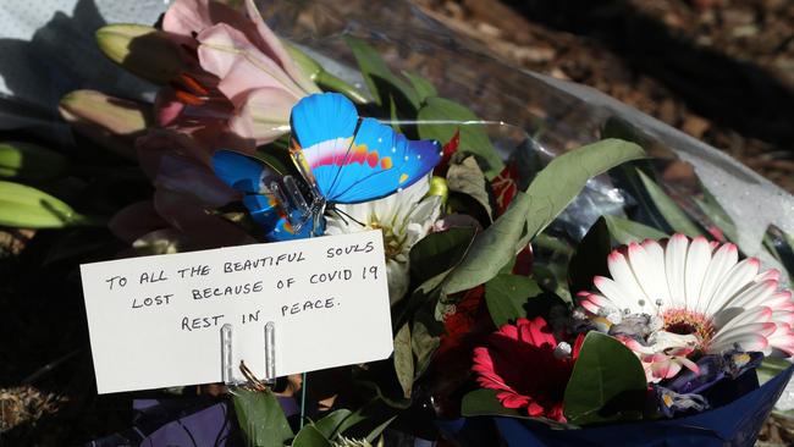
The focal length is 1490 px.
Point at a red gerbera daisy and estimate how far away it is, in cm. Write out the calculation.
Pixel: (525, 368)
Opposite edges: (490, 335), (564, 418)
Size in pixels = sqrt((564 - 490)^2 + (418 - 335)^2) = 111 px
Real size: about 3.8 cm
Depth = focal length * real size / size in pixels = 1490 * 3.8 / 111 = 51.0 cm
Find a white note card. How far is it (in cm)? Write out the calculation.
Pixel: (244, 297)
Opposite edges: (88, 329), (386, 292)
Size in pixels = sqrt((386 - 88)^2 + (329 - 292)^2) = 300 px
Real size: about 10.3 cm
Depth = focal length * real size / size in pixels = 1490 * 10.3 / 300 = 51.2 cm
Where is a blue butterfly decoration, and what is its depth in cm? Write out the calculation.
Pixel: (325, 166)
Opposite edges: (235, 188), (435, 142)
Size in pixels = sqrt((435 - 235)^2 + (188 - 142)^2) = 205 px
Real size: about 7.3 cm
Depth = focal length * real size / size in pixels = 1490 * 7.3 / 205 = 53.1 cm
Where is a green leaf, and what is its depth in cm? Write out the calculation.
Pixel: (536, 210)
Opposite edges: (444, 288), (615, 139)
Size in pixels = sqrt((615 - 444)^2 + (288 - 139)^2) = 227 px
Real size: about 8.5 cm
Depth = focal length * real size / size in pixels = 1490 * 8.5 / 227 = 55.8 cm
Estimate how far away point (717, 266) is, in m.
0.53
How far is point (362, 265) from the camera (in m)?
0.51
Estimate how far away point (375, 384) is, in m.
0.54
